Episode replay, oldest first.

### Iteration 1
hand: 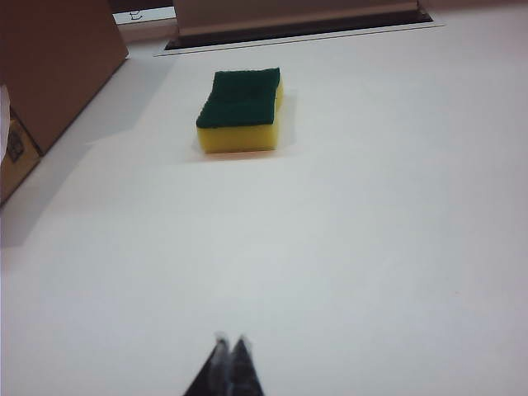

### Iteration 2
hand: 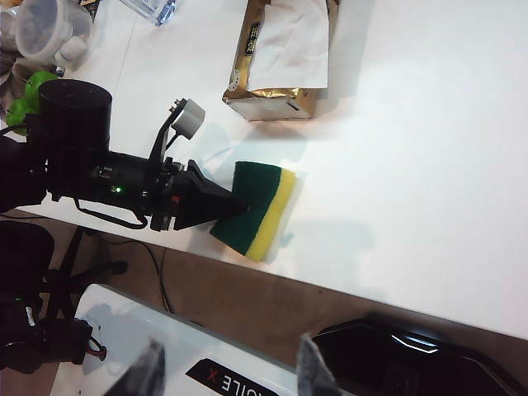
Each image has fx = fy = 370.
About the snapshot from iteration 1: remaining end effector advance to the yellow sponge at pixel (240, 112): 27 cm
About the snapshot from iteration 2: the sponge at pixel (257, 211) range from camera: 40 cm
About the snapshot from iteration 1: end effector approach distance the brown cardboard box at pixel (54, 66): 34 cm
